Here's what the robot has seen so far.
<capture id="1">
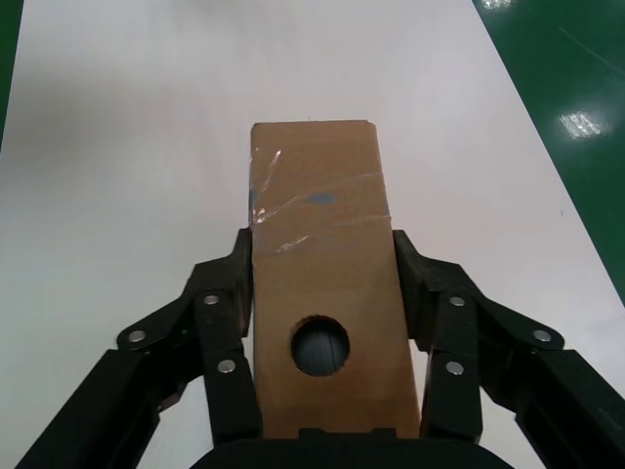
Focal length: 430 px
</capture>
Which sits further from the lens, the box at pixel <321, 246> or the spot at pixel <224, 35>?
spot at pixel <224, 35>
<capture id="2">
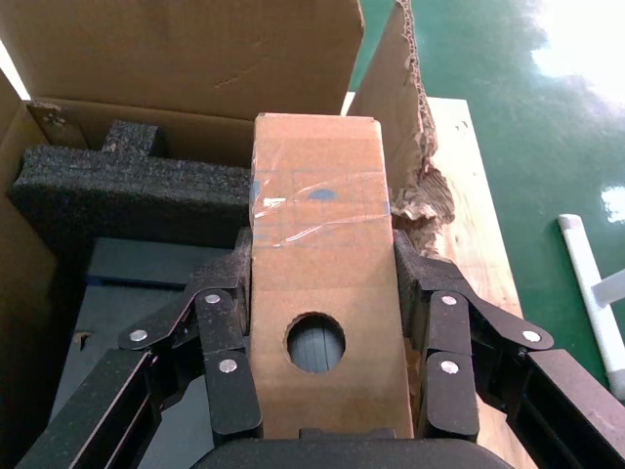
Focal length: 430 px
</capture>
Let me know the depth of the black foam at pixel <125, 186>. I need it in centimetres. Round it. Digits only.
35
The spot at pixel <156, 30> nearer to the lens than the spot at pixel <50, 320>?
Yes
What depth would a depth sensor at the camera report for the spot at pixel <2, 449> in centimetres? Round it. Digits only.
36
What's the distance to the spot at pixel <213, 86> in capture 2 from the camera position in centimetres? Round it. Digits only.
37
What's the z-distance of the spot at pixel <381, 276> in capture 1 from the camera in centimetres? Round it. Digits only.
15
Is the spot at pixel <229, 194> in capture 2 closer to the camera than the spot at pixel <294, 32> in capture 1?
Yes
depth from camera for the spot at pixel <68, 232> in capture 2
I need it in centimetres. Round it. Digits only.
39
